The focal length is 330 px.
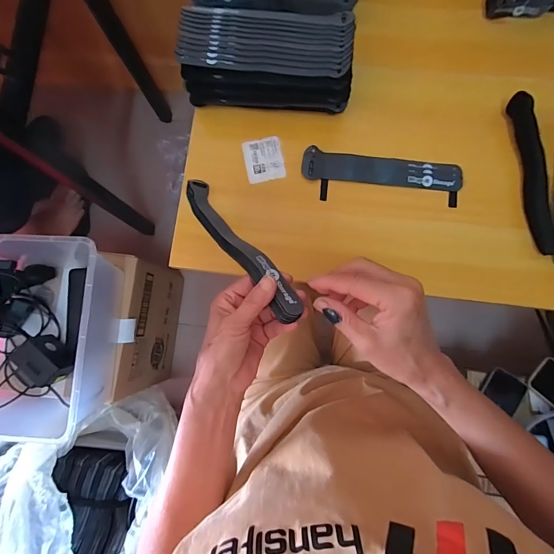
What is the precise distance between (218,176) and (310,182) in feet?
0.405

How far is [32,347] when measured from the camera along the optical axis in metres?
0.549

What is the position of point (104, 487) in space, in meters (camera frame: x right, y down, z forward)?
(-0.323, 0.394, 0.621)

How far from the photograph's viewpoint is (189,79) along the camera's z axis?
1.327 feet

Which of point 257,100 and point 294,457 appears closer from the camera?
point 294,457

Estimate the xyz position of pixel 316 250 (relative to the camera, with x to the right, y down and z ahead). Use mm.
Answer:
(53, -36, 449)

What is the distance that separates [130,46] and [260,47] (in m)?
0.533

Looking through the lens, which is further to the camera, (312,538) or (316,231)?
(316,231)

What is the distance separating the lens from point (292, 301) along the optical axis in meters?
0.294

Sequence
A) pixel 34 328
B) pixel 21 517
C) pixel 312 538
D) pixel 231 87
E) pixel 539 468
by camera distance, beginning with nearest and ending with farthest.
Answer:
pixel 312 538
pixel 539 468
pixel 231 87
pixel 21 517
pixel 34 328

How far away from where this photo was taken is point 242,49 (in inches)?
15.20

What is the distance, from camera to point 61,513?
1.864ft

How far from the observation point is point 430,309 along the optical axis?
0.824 m

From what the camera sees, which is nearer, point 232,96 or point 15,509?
point 232,96

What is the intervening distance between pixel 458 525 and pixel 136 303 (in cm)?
61.0

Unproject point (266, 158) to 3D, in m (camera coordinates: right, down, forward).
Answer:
(-0.014, -0.155, 0.437)

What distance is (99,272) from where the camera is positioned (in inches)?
20.44

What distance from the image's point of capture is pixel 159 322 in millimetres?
789

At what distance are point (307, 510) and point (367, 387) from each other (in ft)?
0.653

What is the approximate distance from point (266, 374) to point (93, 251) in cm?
32.1

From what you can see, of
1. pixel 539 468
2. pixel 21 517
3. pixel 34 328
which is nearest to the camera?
pixel 539 468

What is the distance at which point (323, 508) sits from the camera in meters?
0.218

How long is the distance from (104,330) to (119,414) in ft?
0.771
